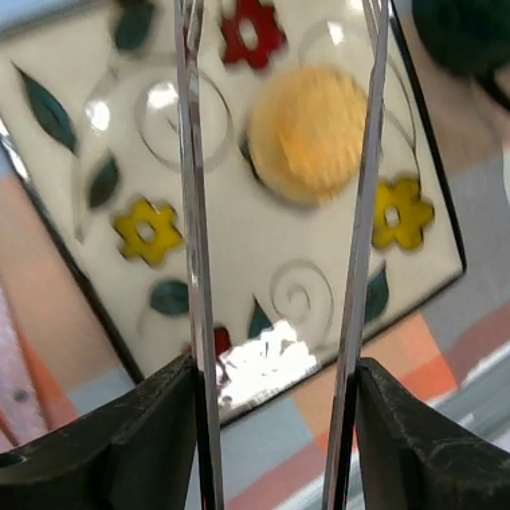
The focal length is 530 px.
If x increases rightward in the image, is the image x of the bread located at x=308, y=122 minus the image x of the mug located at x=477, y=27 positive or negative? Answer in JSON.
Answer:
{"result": "negative"}
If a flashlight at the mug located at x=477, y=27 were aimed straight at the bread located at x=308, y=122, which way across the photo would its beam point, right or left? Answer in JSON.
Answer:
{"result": "left"}
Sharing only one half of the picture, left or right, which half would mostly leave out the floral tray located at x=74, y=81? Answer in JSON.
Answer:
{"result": "right"}
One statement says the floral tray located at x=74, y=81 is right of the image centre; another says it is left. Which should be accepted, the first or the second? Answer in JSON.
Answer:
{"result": "the second"}
